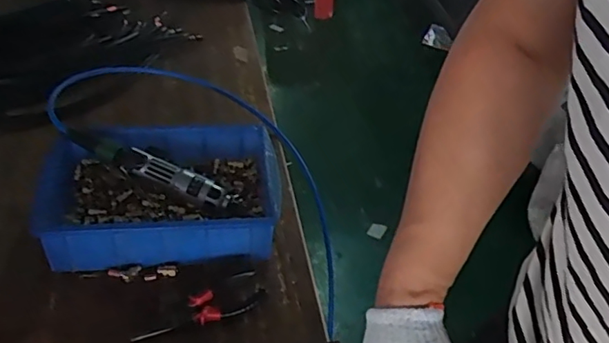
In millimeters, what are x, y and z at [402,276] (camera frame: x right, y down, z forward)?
(74, 79, 414)

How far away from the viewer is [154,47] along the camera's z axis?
41.90 inches

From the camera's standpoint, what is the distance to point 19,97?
888 millimetres

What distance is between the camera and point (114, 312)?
0.636 metres

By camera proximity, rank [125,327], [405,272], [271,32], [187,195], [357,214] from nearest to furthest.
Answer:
[405,272] → [125,327] → [187,195] → [357,214] → [271,32]

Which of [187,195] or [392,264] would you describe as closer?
[392,264]

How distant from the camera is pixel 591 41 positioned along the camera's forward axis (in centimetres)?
22.9

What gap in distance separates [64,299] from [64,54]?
0.549 m

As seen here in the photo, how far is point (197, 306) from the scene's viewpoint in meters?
0.641

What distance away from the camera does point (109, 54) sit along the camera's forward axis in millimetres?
1055

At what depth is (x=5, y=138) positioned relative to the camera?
0.824 metres

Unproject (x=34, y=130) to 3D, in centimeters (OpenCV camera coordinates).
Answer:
(-40.5, -6.2, 82.6)

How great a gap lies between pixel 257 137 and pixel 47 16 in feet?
1.702

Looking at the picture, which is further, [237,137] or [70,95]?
[70,95]

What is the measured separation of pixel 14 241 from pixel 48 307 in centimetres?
12.1

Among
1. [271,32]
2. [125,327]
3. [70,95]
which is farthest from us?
[271,32]

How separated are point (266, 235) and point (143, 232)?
0.476ft

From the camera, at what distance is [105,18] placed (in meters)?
1.077

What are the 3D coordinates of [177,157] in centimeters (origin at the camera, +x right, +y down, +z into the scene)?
(-18.3, -2.0, 79.2)

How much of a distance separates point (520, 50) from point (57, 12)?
0.920 m

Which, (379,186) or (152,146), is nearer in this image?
(152,146)

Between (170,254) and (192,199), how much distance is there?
8.1 cm

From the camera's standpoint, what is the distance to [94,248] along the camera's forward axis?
64.8 cm
